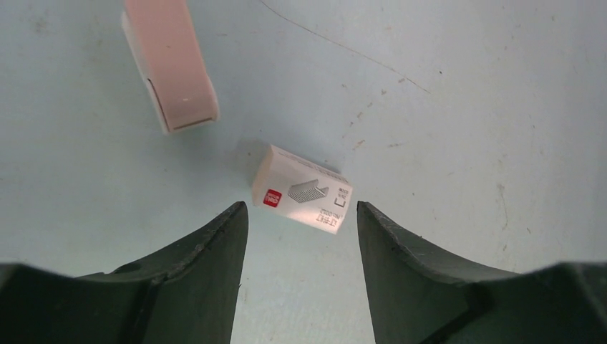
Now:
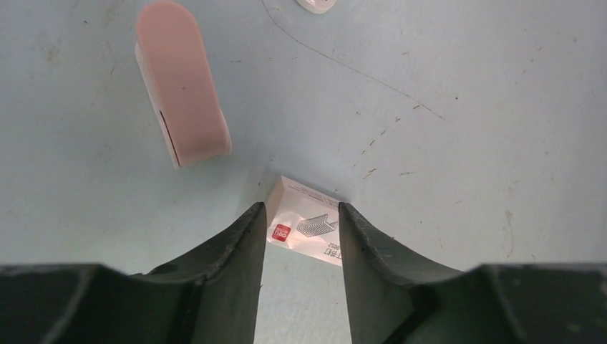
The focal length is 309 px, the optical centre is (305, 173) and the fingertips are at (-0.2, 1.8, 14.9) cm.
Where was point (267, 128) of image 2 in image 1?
[255, 99]
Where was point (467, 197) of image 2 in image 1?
[457, 169]
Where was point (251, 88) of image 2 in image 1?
[238, 60]
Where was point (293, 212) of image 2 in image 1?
[283, 178]
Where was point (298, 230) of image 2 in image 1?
[289, 196]
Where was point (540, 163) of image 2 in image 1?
[528, 136]
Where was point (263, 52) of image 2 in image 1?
[248, 26]
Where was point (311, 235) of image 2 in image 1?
[302, 201]
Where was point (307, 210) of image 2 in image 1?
[297, 176]
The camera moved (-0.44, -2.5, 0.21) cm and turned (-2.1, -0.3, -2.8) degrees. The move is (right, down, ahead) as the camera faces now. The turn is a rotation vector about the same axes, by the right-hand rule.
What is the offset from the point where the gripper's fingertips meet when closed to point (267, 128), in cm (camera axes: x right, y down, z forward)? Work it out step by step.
Match in image 1: (255, 99)
Lens distortion: small
Without the rotation = (255, 99) rotated by (2.1, 0.3, 2.8) degrees = (260, 85)
Disparity in y = 85 - 128 = -43 px
Pixels from centre = 85 - 173 = -88 px
Depth = (focal length * move down - pixels from centre * move ahead) / disparity = (309 * (-2.5) - (-88) * 0.21) / (-43) = (-772.5 - (-18.48)) / (-43) = -754.02 / (-43) = 17.5 cm
Right of the camera = (x - centre x) * depth / focal length = (267 - 305) * 17.5 / 309 = -2.2 cm
Down from the camera = (y - centre y) * depth / focal length = (128 - 173) * 17.5 / 309 = -2.5 cm
Offset = (right, down, depth) - fingertips = (-2.2, -2.5, 17.5) - (-0.2, 1.8, 14.9) = (-2.0, -4.3, 2.6) cm
If I closed now, would that point be between the fingertips? no
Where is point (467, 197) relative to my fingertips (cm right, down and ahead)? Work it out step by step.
Match in image 1: (457, 169)
Lens distortion: small
Without the rotation = (457, 169) rotated by (2.1, 0.3, 2.8) degrees = (459, 165)
Disparity in y = 165 - 197 = -32 px
Pixels from centre = 165 - 173 = -8 px
Depth = (focal length * move down - pixels from centre * move ahead) / disparity = (309 * (-2.5) - (-8) * 0.21) / (-32) = (-772.5 - (-1.68)) / (-32) = -770.82 / (-32) = 24.1 cm
Right of the camera ≈ 12.8 cm
Down from the camera ≈ 1.9 cm
Offset = (right, down, depth) - fingertips = (12.8, 1.9, 24.1) - (-0.2, 1.8, 14.9) = (13.0, 0.1, 9.2) cm
If I closed now, would that point be between the fingertips? no
